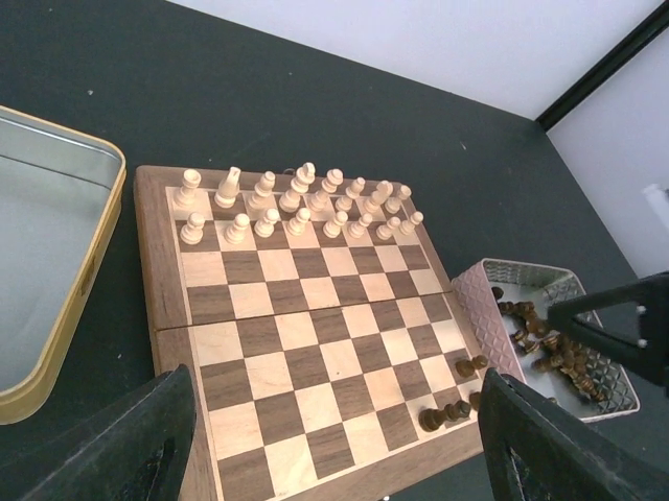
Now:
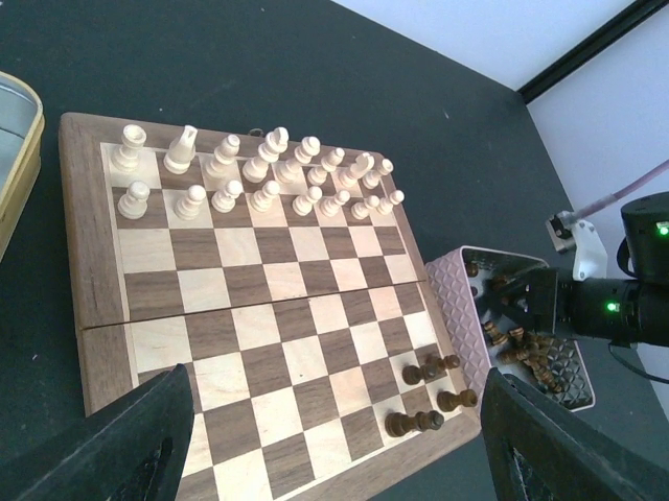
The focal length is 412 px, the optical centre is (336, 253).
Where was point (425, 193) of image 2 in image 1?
[448, 216]
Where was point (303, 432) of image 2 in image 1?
[342, 422]
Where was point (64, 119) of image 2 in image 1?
[138, 171]
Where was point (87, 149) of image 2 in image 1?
[155, 192]
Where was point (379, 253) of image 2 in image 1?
[405, 268]
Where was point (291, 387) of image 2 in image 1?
[329, 383]
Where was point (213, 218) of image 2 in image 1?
[256, 242]
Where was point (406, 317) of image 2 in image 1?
[433, 324]
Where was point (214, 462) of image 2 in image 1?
[265, 443]
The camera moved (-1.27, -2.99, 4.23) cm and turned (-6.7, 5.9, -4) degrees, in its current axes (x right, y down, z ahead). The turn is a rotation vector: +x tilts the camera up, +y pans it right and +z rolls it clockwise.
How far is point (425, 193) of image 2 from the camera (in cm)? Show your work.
Same point in image 1: (448, 216)
Lens distortion: small
Corrected for the turn = (448, 216) rotated by (6.7, -5.9, 4) degrees = (409, 175)
Shift in y = 175 - 193 = -18 px
Pixels from centre = 175 - 253 = -78 px
Depth = (focal length × move down - pixels from centre × move ahead) / shift = (412 × (-2.99) - (-78) × 4.23) / (-18) = (-1231.88 - (-329.94)) / (-18) = -901.94 / (-18) = 50.1 cm
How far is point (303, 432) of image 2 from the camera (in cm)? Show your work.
Same point in image 1: (342, 422)
Lens distortion: small
Corrected for the turn = (342, 422) rotated by (6.7, -5.9, 4) degrees = (290, 367)
Shift in y = 367 - 432 = -65 px
Pixels from centre = 367 - 253 = 114 px
Depth = (focal length × move down - pixels from centre × move ahead) / shift = (412 × (-2.99) - 114 × 4.23) / (-65) = (-1231.88 - 482.22) / (-65) = -1714.1 / (-65) = 26.4 cm
